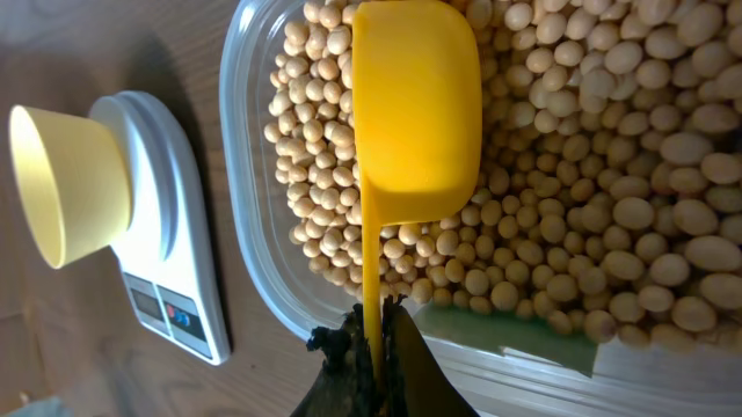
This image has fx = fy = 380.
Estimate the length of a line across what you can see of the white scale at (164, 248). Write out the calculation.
Real size: about 21.8 cm
Edge pixels: (134, 92), (178, 345)
Size in the image = sqrt((178 - 134)^2 + (345 - 92)^2) = 257 px
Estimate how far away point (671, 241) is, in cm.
8.0
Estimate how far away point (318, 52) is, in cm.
11.7
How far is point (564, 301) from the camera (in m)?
0.093
